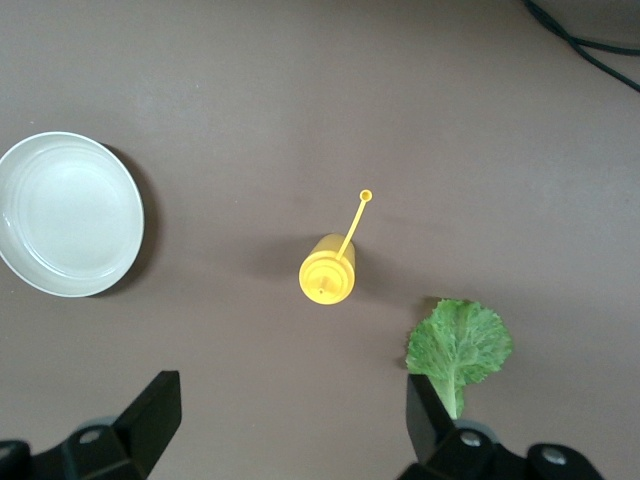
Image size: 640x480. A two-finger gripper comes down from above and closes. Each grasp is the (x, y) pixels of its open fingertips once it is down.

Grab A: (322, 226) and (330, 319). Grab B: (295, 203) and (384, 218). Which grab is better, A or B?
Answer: A

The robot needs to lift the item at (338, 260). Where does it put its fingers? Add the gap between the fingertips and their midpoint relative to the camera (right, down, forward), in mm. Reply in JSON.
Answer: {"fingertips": [[285, 256], [374, 272]], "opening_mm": 80, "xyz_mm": [6, 20, 343]}

